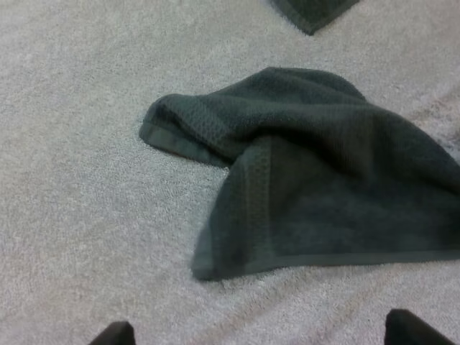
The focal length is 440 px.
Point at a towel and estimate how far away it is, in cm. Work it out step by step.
Pixel: (316, 180)
Endpoints: (292, 68), (309, 265)
Size in pixels = √((309 - 292)² + (265 - 68)²) = 198 px
Real size ≈ 18.4 cm
Distance = focal length · real size / size in pixels = 440 · 18.4 / 198 = 40.9 cm
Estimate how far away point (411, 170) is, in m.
0.375
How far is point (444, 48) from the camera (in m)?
0.463
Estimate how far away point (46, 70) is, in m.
0.381
